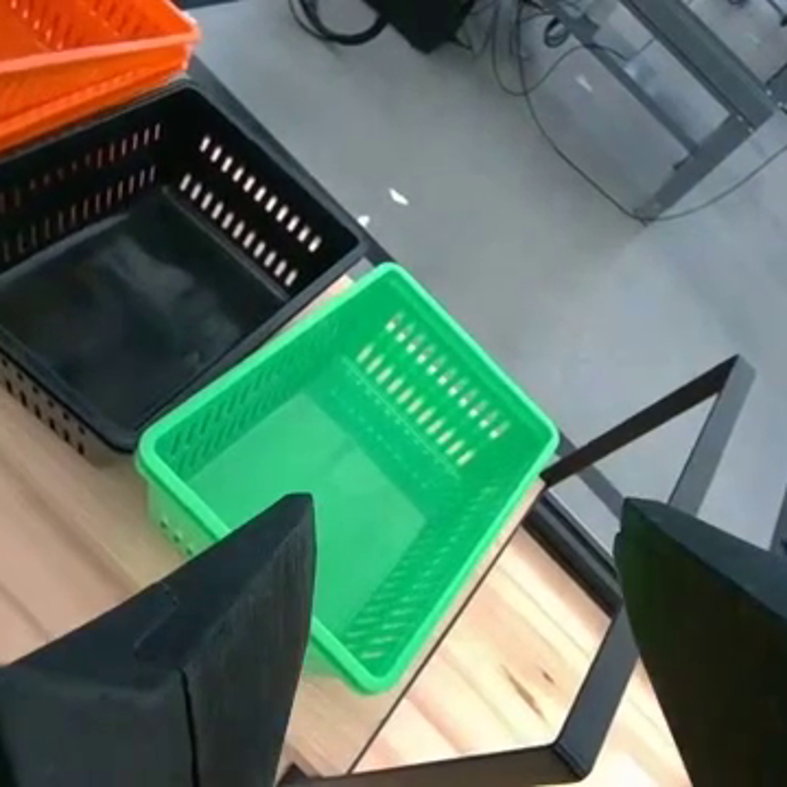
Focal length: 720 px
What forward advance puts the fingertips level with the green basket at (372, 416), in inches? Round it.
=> The green basket at (372, 416): 9 inches.
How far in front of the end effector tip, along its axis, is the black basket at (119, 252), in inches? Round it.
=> Approx. 9 inches.
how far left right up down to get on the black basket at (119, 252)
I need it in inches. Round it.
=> It needs 6 inches to the left and 0 inches up.
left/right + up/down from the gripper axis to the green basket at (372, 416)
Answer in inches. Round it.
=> The sideways and vertical offset from the gripper's axis to the green basket at (372, 416) is 1 inch to the left and 3 inches down.
